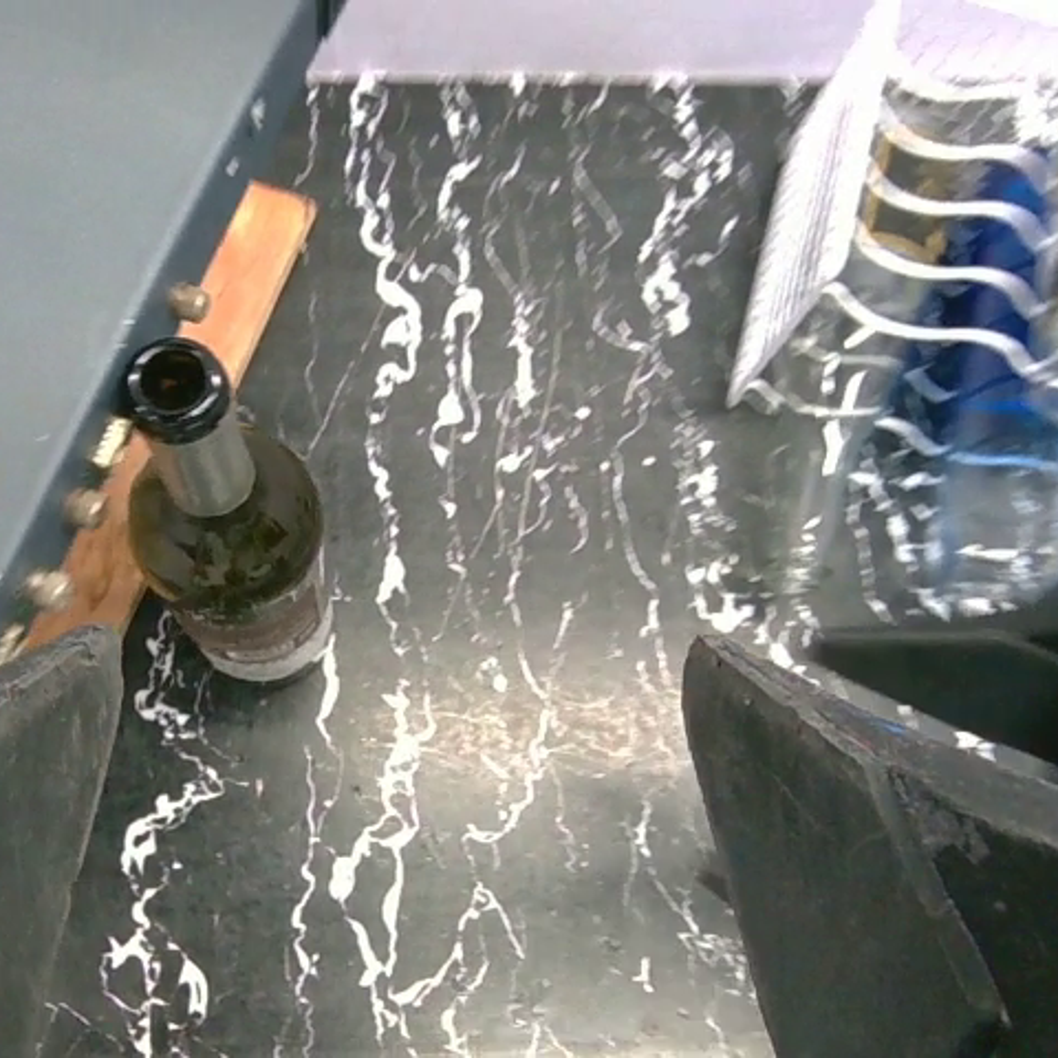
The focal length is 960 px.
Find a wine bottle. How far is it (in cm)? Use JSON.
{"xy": [225, 494], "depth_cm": 30.2}
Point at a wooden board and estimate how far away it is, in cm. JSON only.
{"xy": [263, 241], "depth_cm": 59.1}
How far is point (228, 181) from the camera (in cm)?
28.1
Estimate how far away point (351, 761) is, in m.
0.51
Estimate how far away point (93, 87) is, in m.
0.26
